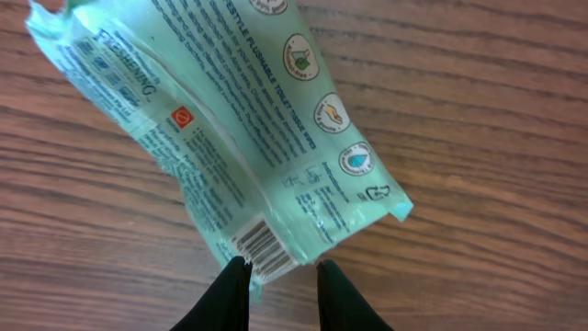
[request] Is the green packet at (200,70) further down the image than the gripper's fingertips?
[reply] No.
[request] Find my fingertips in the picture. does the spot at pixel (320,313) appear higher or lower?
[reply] In the picture, the spot at pixel (320,313) appears lower than the fingertips.
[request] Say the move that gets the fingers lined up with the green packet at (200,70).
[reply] Translate 3.1 cm to the left and 5.8 cm up.
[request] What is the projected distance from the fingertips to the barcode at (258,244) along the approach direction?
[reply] Something like 2.4 cm.
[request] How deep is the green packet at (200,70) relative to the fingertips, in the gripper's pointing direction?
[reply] I'd say 3.2 cm.
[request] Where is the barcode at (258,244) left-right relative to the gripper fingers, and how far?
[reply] Just about 1.3 cm to the left.
